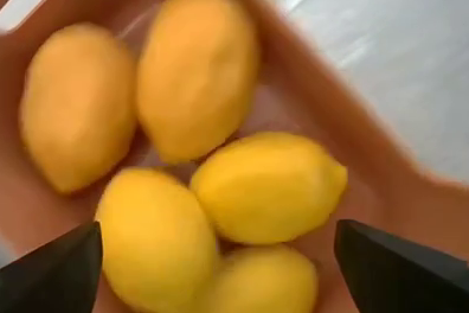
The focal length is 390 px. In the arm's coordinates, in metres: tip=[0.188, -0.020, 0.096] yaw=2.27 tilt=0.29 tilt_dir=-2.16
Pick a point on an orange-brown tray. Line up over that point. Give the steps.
Orange-brown tray: pixel (462, 214)
Spot straight below the gripper: (215, 210)
Gap right in the image ≈ 0.088 m
Gap up in the image ≈ 0.003 m
Image right, in the arm's axes = (cos(yaw), sin(yaw)) = (cos(2.27), sin(2.27)) = (-0.644, 0.765)
Image up, in the arm's axes = (-sin(yaw), cos(yaw)) = (-0.765, -0.644)
Move = gap right * image right + gap up * image up = 0.088 * (-0.644, 0.765) + 0.003 * (-0.765, -0.644) = (-0.059, 0.065) m
Target = tip + move = (0.188, -0.020) + (-0.059, 0.065) = (0.129, 0.045) m
Distance to move = sqrt((-0.059)^2 + 0.065^2) = 0.088 m
Lined up before the move (within 0.02 m)? 0.088 >= 0.02, so no
